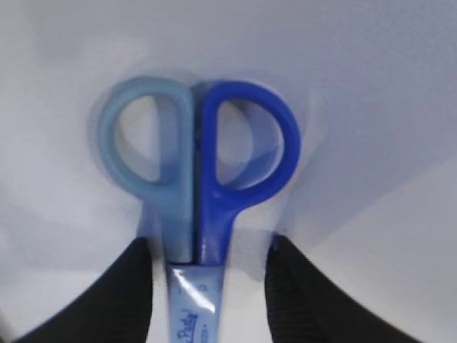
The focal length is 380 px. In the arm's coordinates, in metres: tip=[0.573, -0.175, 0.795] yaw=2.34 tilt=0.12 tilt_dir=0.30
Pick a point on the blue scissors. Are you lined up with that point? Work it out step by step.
Blue scissors: at (197, 191)
Spot straight below the gripper: (207, 247)
Gap right in the picture: about -0.002 m
Gap up in the picture: about 0.024 m
Picture right, in the arm's axes = (cos(yaw), sin(yaw)) = (cos(2.34), sin(2.34)) = (-0.696, 0.718)
Picture up, in the arm's axes = (-sin(yaw), cos(yaw)) = (-0.718, -0.696)
Move = gap right * picture right + gap up * picture up = -0.002 * (-0.696, 0.718) + 0.024 * (-0.718, -0.696) = (-0.016, -0.018) m
New position = tip + move = (0.573, -0.175) + (-0.016, -0.018) = (0.557, -0.193) m
Length of the move = sqrt((-0.016)^2 + (-0.018)^2) = 0.024 m
Lined up (within 0.02 m)? 0.024 >= 0.02, so no
